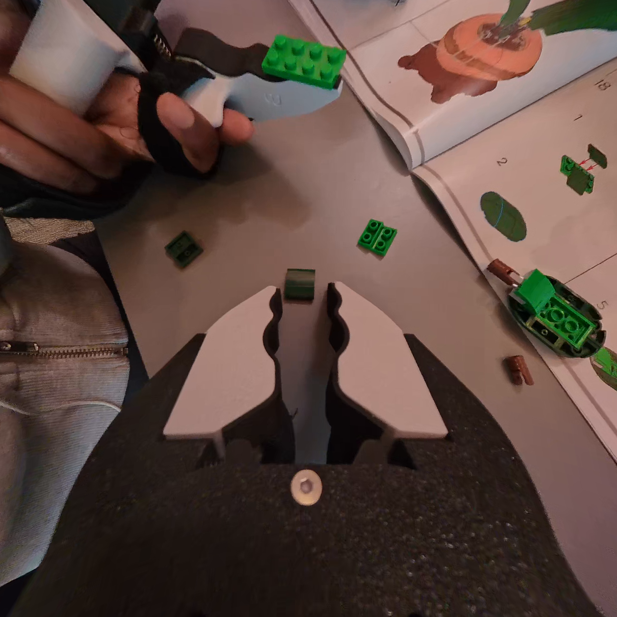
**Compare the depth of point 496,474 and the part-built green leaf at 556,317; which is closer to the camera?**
Point 496,474, it seems.

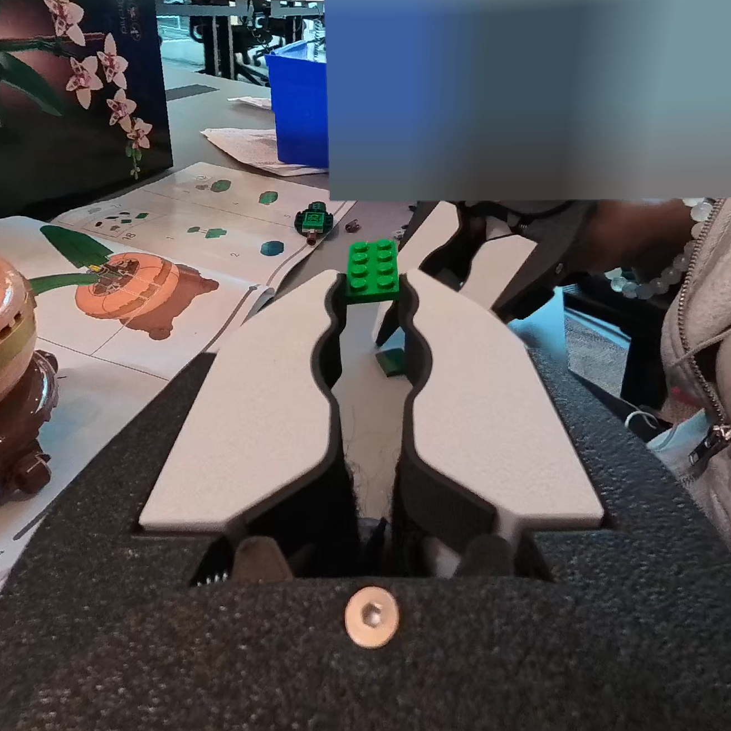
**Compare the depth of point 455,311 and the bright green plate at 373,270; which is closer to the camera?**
Point 455,311, it seems.

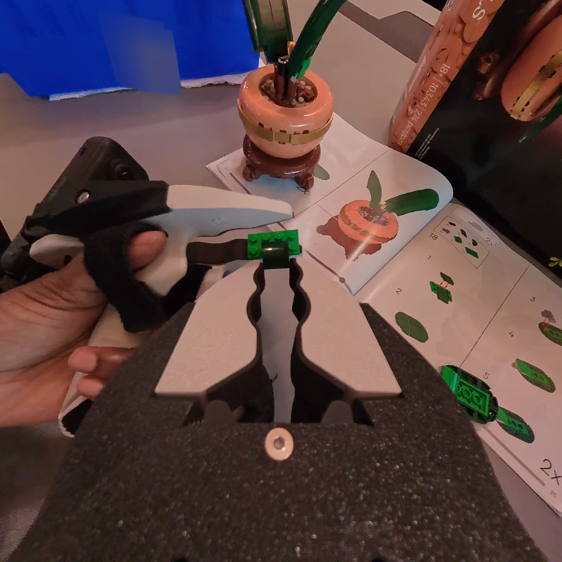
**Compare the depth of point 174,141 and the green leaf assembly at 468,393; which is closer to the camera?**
The green leaf assembly at 468,393, it seems.

